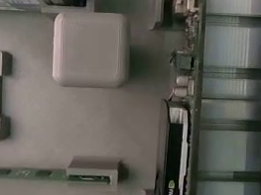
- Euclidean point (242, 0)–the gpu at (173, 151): 143 mm
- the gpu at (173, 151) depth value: 215 mm
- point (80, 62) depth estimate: 149 mm
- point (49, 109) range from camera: 291 mm
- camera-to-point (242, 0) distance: 292 mm
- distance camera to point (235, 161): 298 mm
